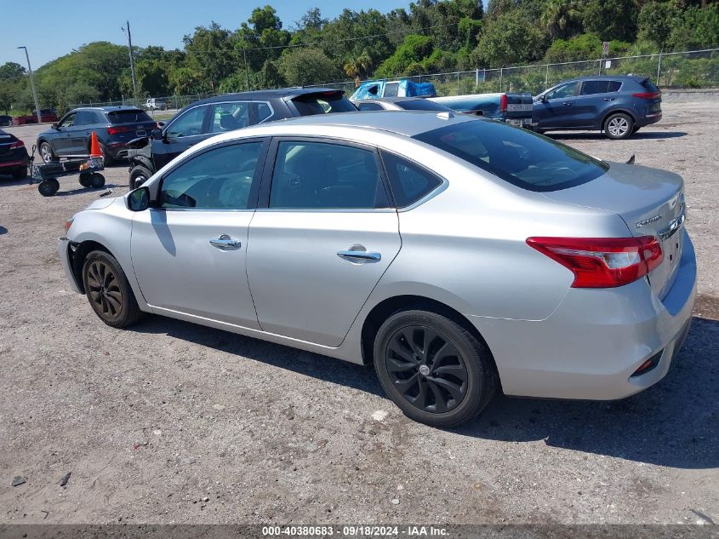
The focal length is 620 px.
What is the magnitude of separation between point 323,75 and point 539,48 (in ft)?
68.3

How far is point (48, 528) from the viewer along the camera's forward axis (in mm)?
3035

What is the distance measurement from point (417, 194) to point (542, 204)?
0.70 meters

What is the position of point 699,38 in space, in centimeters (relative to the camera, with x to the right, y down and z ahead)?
(2318, -1571, 4244)

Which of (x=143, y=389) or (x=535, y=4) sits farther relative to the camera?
(x=535, y=4)

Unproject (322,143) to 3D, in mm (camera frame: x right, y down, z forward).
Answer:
(-231, -796, 3939)

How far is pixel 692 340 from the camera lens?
441 centimetres

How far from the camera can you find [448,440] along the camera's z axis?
3.50 meters

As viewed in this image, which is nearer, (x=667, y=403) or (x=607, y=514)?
(x=607, y=514)

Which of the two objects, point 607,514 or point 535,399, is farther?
point 535,399

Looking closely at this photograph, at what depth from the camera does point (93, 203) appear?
18.3 feet

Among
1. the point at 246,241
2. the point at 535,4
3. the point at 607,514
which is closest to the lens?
the point at 607,514

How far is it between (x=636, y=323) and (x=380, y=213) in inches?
57.2

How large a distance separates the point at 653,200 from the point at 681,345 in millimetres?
829

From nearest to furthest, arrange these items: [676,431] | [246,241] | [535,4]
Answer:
[676,431] → [246,241] → [535,4]

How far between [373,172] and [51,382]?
2860 mm

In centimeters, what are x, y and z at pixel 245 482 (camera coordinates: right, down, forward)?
(-60, 111, 326)

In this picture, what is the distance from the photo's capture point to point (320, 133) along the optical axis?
396 centimetres

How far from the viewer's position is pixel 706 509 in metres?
2.80

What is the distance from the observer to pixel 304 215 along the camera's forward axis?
3881mm

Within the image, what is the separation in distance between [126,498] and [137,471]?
0.75 feet

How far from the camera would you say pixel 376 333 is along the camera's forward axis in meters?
3.74

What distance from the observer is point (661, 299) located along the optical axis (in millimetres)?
3148
